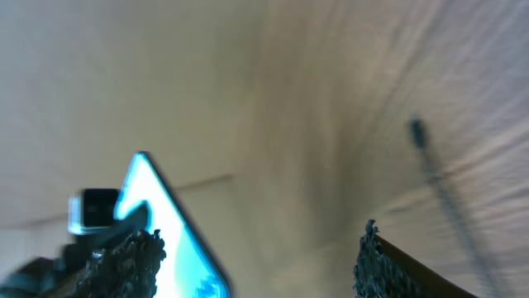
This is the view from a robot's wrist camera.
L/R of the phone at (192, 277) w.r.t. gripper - left
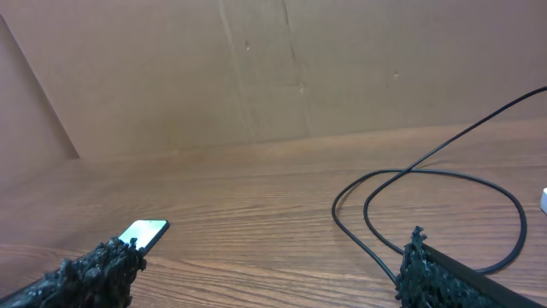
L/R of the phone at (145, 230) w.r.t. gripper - left
